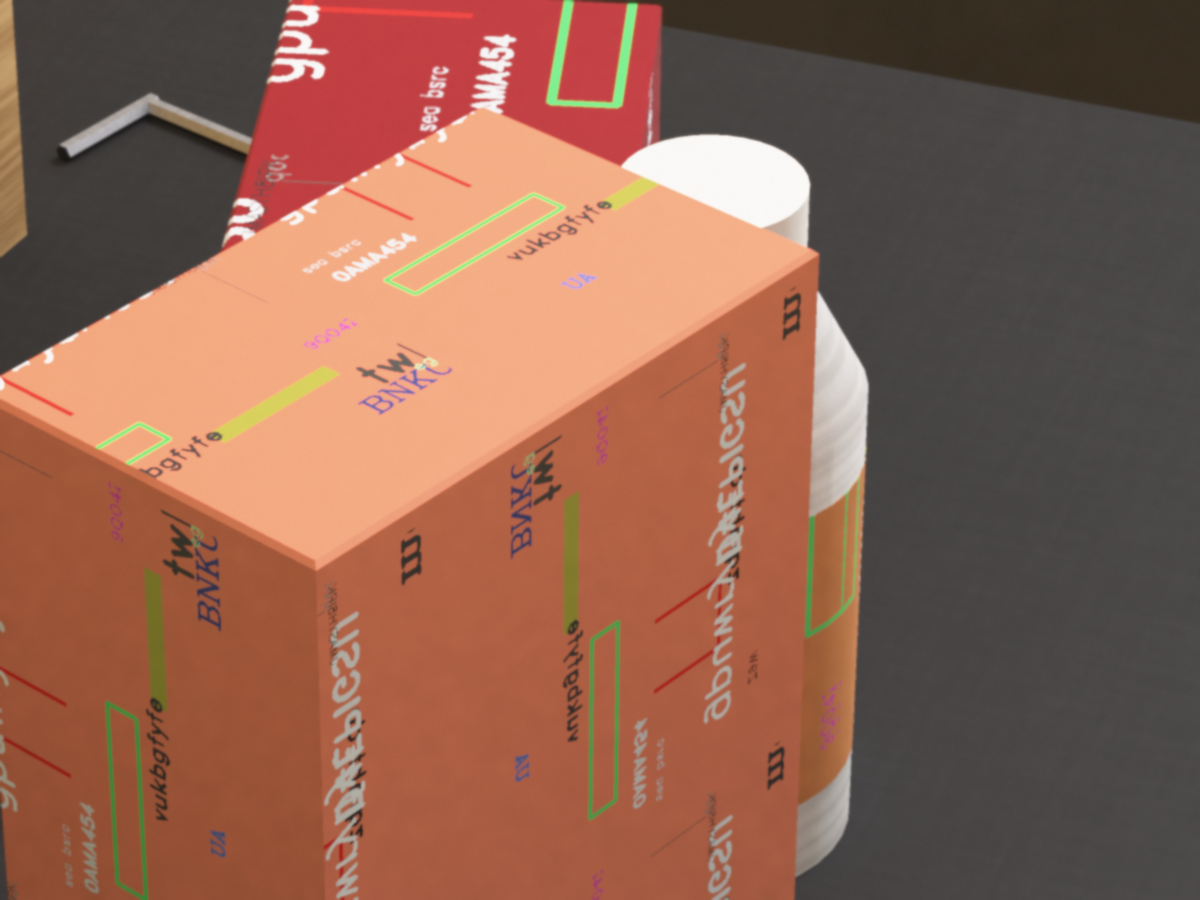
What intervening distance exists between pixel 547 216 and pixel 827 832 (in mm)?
166

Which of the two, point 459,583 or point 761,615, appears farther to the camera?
point 761,615

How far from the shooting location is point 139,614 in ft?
2.13

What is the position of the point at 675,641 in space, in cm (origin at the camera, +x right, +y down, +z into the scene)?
(1.1, 2.7, 69.4)

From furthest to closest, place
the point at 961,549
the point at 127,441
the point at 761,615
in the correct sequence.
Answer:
the point at 961,549 → the point at 761,615 → the point at 127,441

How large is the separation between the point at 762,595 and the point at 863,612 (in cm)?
17.5

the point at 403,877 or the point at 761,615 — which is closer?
the point at 403,877

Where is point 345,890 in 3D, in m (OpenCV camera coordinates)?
(-0.034, 0.058, 0.653)

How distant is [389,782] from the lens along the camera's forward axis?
0.65 m

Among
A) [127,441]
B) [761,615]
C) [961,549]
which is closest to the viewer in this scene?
[127,441]

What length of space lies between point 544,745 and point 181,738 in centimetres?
5.3

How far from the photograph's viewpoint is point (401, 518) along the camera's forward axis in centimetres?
63.1

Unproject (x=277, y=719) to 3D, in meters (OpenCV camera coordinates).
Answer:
(-0.042, 0.035, 0.640)

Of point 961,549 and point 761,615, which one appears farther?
point 961,549

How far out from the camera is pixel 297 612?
62.7cm

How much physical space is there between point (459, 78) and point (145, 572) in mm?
267

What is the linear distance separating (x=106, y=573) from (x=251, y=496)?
2.9 cm

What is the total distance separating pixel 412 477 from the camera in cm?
63.7

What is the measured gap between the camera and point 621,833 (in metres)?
0.70

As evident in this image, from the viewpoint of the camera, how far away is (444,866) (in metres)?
0.67

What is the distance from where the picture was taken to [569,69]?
2.950 feet

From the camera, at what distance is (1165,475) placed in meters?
0.92

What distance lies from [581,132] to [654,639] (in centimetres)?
20.8
